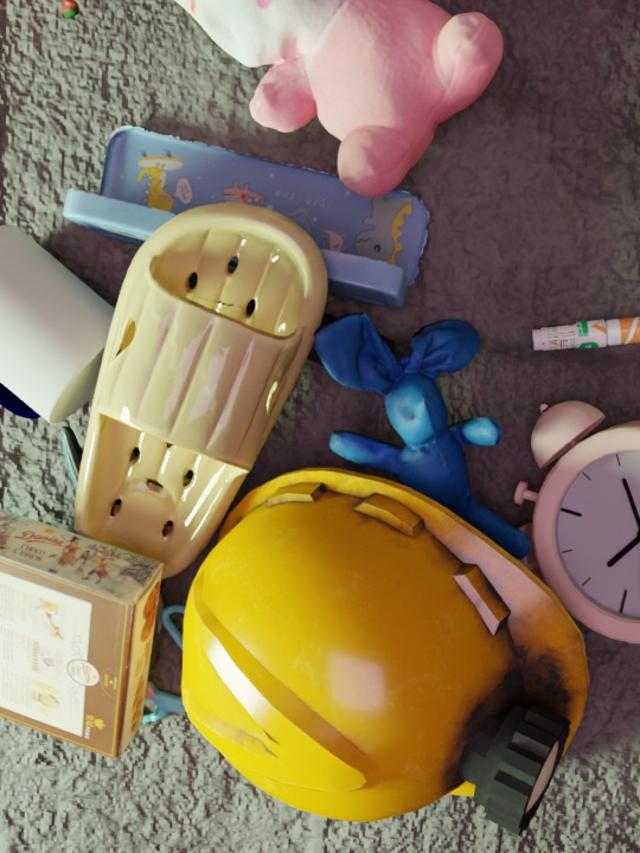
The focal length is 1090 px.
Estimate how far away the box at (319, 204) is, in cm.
65.8
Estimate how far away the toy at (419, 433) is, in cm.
65.6
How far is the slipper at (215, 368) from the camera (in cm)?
62.6
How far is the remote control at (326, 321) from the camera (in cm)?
66.4
